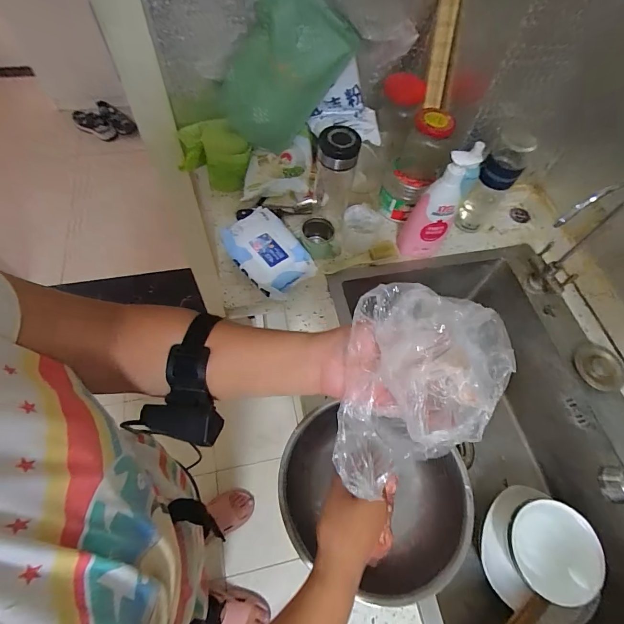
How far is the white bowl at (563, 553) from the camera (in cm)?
58.4
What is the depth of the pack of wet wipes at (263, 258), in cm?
67.2
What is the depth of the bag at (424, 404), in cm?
29.5
